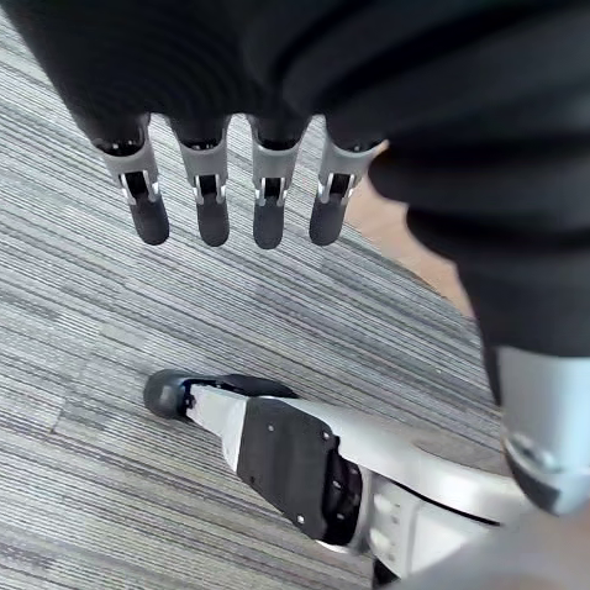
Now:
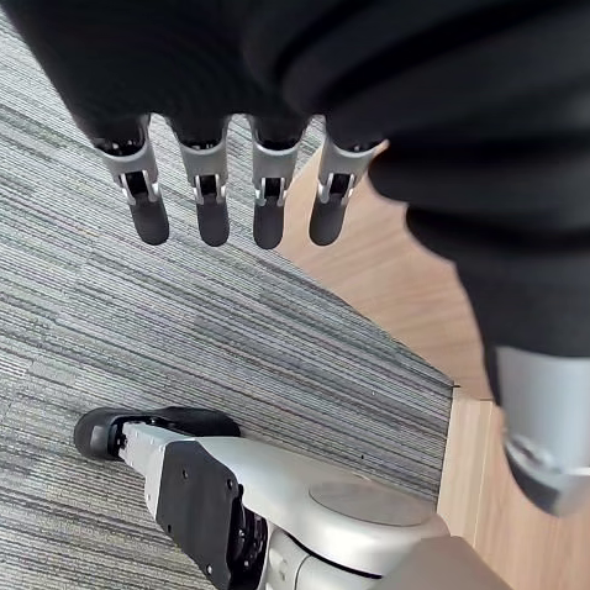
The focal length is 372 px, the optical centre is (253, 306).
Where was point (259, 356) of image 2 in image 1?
[321, 328]
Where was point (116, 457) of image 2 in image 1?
[184, 417]
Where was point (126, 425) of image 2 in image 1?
[194, 386]
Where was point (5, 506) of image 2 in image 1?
[82, 458]
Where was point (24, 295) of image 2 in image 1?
[95, 259]
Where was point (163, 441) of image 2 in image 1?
[239, 408]
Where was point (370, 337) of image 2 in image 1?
[438, 313]
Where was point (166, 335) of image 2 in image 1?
[227, 303]
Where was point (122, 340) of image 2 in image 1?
[186, 306]
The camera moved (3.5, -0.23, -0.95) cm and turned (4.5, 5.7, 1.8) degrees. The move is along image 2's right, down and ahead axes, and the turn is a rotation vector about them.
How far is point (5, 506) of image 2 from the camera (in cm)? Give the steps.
In image 1: (82, 458)
Lens distortion: small
Corrected for the turn = (82, 458) rotated by (-4.5, -5.7, -1.8) degrees = (33, 509)
Disparity in x = 33 - 5 = 28 px
Pixels from centre = 33 - 253 = -220 px
Depth = (focal length × move right - pixels from centre × move ahead) / disparity = (372 × 3.5 - (-220) × (-0.95)) / 28 = (1302 - 209) / 28 = 1093 / 28 = 39.0 cm
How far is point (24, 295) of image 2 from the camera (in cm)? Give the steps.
In image 1: (95, 259)
Lens distortion: small
Corrected for the turn = (95, 259) rotated by (-4.5, -5.7, -1.8) degrees = (49, 293)
Disparity in x = 49 - 24 = 25 px
Pixels from centre = 49 - 253 = -204 px
Depth = (focal length × move right - pixels from centre × move ahead) / disparity = (372 × 3.5 - (-204) × (-0.95)) / 25 = (1302 - 193.8) / 25 = 1108.2 / 25 = 44.3 cm
